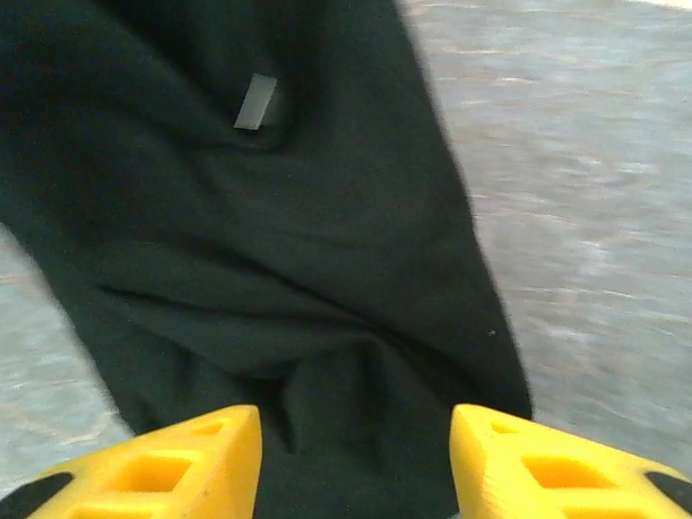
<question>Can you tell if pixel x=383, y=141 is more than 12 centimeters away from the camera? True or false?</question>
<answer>True</answer>
